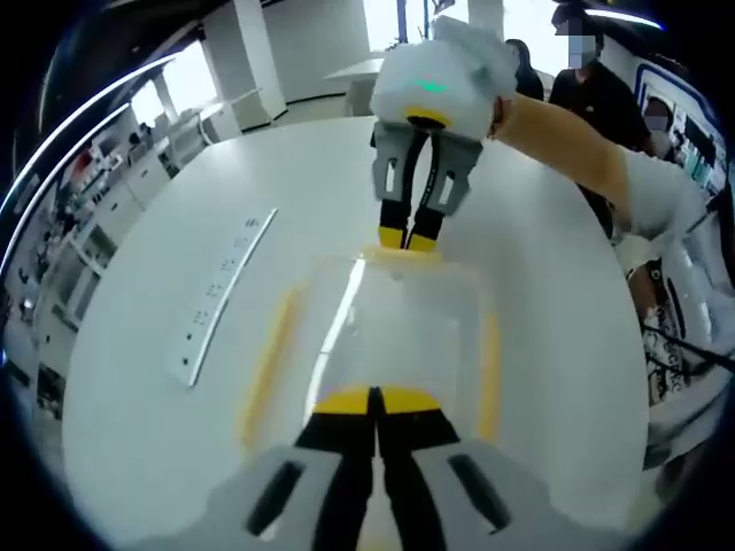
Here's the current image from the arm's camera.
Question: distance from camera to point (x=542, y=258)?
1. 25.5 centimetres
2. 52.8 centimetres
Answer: 1

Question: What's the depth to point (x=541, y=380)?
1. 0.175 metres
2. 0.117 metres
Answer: 1

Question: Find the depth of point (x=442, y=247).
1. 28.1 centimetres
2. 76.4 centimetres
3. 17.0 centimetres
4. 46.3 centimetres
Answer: 1

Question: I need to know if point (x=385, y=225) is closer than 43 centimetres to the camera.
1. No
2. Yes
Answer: 2

